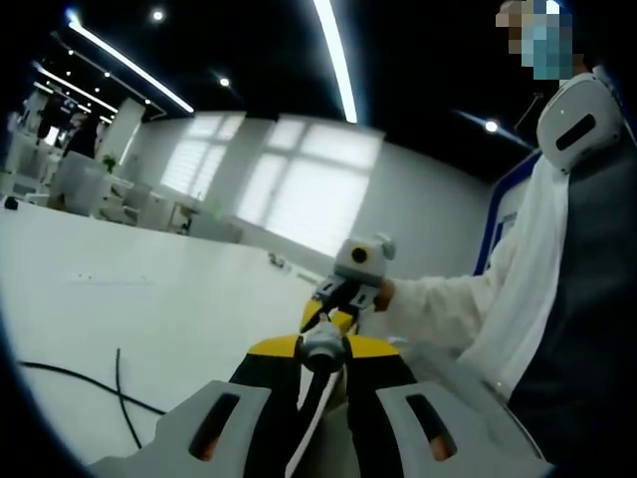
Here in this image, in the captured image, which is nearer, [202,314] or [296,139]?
[202,314]

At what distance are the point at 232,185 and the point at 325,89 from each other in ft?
6.14

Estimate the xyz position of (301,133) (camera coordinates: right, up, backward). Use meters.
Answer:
(-0.286, 1.482, -2.670)

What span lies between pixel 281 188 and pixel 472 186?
2.54 m

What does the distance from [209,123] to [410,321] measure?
419.8 centimetres

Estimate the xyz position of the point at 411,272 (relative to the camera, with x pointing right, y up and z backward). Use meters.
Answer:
(1.039, -0.373, -2.256)

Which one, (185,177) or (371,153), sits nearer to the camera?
(371,153)

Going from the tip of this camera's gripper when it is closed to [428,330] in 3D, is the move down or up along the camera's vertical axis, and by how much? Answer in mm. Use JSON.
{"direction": "down", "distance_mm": 108}

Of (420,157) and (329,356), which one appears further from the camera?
(420,157)

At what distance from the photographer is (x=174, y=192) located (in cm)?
304.2

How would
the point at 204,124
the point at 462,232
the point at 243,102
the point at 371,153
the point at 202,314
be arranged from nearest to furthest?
the point at 202,314
the point at 462,232
the point at 371,153
the point at 243,102
the point at 204,124

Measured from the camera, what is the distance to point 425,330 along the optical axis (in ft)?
1.09

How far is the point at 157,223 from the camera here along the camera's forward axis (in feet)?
8.13

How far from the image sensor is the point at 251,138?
9.236 ft

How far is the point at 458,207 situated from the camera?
219.9 cm

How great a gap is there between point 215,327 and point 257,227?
2.30 m

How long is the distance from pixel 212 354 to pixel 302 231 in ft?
7.27

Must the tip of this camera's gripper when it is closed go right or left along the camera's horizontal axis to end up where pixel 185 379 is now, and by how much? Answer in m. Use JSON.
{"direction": "left", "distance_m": 0.233}

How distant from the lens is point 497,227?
1840 mm

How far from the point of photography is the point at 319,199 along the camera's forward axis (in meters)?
2.53

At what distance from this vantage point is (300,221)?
255.6 cm

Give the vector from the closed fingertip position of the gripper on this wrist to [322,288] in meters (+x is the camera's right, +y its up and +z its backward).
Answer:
(-0.002, -0.009, -0.173)

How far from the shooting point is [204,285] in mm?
670

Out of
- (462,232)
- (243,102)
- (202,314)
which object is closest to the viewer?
(202,314)

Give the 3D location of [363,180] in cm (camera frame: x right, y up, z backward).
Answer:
(51.3, 72.1, -245.5)

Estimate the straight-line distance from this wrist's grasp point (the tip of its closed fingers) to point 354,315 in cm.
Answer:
14.3

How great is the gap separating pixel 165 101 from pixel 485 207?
626.6 cm
